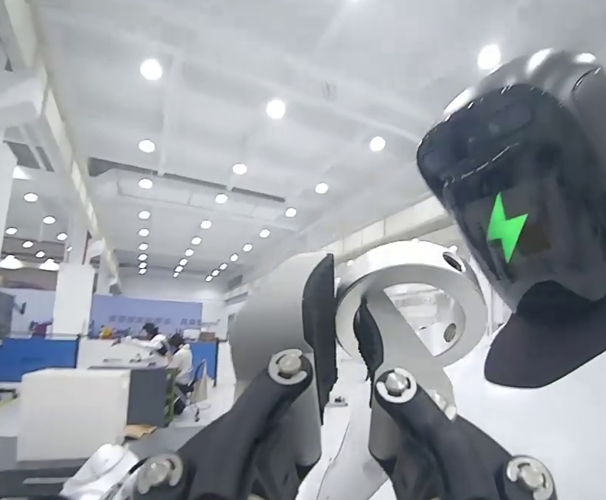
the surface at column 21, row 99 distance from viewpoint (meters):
5.03
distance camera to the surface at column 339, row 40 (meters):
4.86
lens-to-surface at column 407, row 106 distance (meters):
5.65
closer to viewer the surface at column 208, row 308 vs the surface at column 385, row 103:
surface at column 385, row 103
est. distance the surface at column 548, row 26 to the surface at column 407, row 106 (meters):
2.01
